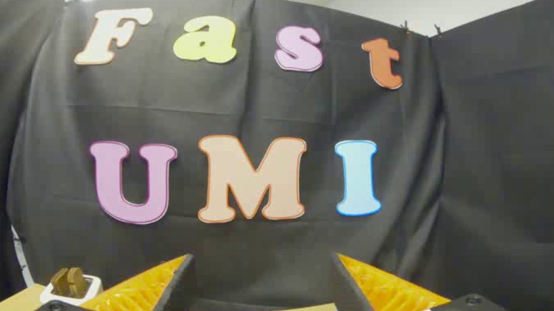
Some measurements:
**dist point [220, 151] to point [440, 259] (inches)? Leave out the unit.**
40.6

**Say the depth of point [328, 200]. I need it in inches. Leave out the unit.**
36.9

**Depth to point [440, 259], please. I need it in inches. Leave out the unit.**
35.5

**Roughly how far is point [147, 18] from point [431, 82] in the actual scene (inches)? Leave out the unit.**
52.2

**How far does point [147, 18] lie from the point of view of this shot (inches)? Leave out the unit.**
35.3

